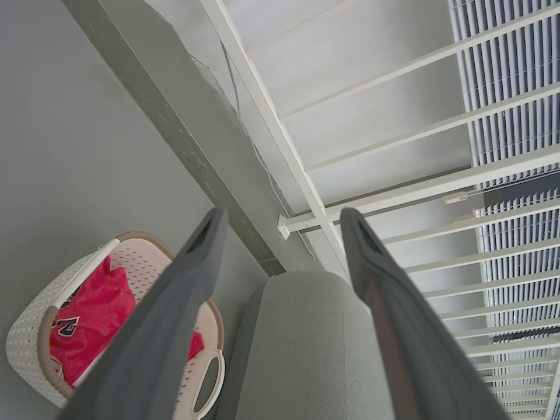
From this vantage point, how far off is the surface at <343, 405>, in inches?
20.4 inches
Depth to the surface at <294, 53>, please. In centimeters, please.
91.3 centimeters
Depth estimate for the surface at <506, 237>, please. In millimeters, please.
1067 millimeters
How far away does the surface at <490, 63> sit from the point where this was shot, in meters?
0.685 meters
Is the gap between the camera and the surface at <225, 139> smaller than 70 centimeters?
no
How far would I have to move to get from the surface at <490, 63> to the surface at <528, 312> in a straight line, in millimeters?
1189 millimeters
